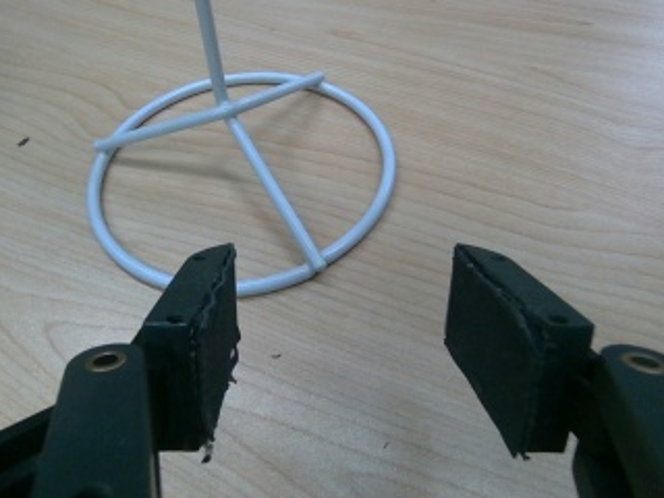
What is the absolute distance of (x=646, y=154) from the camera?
205 millimetres

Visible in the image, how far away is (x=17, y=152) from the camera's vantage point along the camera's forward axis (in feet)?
0.693

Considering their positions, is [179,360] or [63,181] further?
[63,181]

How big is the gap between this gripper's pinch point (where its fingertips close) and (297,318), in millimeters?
50

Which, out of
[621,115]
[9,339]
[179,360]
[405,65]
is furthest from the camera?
[405,65]

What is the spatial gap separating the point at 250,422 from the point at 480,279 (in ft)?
0.282

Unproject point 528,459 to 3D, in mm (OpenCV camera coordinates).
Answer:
(54, 58, 127)

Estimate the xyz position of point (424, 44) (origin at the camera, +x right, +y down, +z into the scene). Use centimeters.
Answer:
(5.2, -11.6, 25.9)

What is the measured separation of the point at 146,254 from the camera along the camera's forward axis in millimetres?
175

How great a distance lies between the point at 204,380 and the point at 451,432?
9.1 centimetres

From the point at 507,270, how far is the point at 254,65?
0.687ft

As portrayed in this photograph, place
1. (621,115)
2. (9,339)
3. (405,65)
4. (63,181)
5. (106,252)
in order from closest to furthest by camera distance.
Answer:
(9,339), (106,252), (63,181), (621,115), (405,65)

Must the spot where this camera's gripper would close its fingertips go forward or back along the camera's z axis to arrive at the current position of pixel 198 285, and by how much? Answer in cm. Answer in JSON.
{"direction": "back", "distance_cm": 3.2}

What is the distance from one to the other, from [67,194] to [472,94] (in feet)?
0.656

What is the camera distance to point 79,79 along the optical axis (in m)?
0.246

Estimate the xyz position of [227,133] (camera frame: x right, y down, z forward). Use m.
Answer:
(-0.051, -0.056, 0.216)

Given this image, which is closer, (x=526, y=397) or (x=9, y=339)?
(x=526, y=397)

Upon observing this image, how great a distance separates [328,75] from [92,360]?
8.37 inches

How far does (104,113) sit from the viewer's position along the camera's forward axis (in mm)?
228

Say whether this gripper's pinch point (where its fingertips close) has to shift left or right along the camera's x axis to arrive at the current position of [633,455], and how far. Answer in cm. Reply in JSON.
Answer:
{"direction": "right", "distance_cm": 3.4}

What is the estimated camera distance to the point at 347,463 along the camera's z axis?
0.428 ft

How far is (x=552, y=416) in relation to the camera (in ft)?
0.244

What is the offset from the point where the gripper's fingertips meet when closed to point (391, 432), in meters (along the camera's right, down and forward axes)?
(0.016, 0.048, 0.023)

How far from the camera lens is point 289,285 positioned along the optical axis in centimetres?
16.4

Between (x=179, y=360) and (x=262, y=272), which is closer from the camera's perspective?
(x=179, y=360)

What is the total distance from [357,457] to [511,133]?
159 mm

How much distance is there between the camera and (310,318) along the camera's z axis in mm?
158
